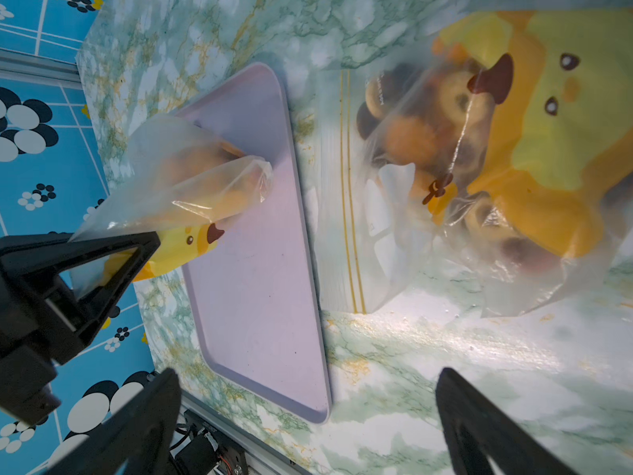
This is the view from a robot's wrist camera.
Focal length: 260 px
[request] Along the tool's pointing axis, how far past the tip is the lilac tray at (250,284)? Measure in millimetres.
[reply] About 218 mm.
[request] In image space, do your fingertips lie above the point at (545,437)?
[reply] Yes.
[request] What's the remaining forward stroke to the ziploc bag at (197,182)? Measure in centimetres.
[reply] 14.8 cm from the fingertips.
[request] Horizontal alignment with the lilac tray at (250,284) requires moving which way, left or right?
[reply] Hmm, left.
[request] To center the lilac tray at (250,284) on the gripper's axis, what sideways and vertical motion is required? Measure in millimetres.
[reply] You'd move 67 mm left and 123 mm down.
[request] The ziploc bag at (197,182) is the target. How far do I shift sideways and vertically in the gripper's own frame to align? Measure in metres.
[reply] It's 0.086 m left and 0.026 m up in the gripper's frame.
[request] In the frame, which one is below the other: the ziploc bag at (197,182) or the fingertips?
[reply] In the frame, the fingertips are below the ziploc bag at (197,182).
